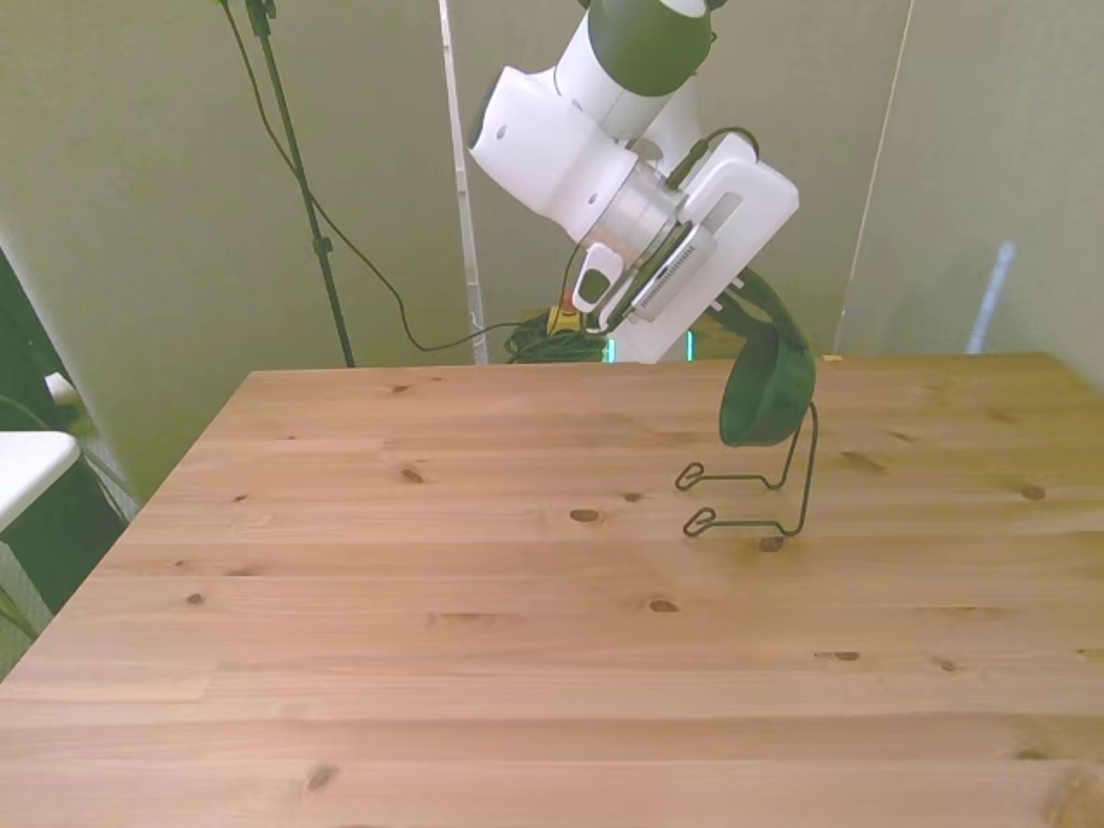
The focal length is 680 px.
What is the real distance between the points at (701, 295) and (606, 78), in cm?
19.0
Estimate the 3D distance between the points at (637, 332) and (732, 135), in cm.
17.9
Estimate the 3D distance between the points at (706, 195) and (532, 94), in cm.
15.7
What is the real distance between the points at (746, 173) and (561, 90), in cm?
17.1
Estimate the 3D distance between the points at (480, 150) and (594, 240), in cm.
11.5
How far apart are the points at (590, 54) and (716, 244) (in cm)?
17.8
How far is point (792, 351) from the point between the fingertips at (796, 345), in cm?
1.2
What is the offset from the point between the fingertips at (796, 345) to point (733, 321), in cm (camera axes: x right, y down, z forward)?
-6.0, -2.0, -1.3
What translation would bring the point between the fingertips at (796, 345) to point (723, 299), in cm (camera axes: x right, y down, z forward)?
-7.1, -3.8, -2.3
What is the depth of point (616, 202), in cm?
53.5
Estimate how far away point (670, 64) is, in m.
0.511
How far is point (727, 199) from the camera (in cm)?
54.4
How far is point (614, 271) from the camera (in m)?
0.571
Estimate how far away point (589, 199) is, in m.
0.538
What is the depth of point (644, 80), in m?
0.524
